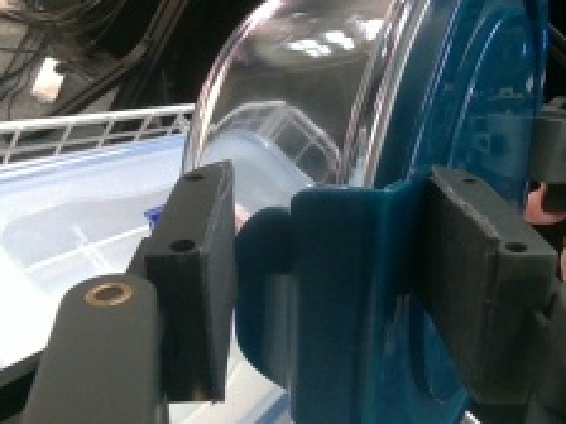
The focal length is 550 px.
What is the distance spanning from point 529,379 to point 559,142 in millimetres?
136

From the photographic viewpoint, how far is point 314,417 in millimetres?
120

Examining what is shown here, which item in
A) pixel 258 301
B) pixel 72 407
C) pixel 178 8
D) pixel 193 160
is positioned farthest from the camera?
pixel 178 8

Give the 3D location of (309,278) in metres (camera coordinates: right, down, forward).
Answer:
(0.005, 0.013, 0.107)

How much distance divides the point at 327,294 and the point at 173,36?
155.7 centimetres

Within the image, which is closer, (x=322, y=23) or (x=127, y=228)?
(x=322, y=23)

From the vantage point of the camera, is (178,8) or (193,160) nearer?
(193,160)

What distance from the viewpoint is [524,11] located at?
6.97 inches

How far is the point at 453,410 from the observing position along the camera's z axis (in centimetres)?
17.2

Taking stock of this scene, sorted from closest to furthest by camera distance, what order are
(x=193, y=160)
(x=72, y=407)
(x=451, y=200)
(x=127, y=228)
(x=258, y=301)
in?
(x=72, y=407)
(x=451, y=200)
(x=258, y=301)
(x=193, y=160)
(x=127, y=228)

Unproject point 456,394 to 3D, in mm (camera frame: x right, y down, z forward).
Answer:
(55, 59, 173)

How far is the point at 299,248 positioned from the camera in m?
0.11

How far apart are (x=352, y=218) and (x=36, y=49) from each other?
1925mm

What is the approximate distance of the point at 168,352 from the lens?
8.2 cm

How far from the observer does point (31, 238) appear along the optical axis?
6.86 inches

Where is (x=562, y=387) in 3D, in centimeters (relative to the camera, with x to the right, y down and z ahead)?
(3.7, 2.4, 7.2)

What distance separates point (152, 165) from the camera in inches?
9.22

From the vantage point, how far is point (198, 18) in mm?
1530

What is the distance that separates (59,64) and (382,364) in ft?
6.09

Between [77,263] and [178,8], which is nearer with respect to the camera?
[77,263]

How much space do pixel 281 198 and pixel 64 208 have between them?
0.10 meters

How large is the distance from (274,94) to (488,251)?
78mm

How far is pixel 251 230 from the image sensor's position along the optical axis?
115 millimetres
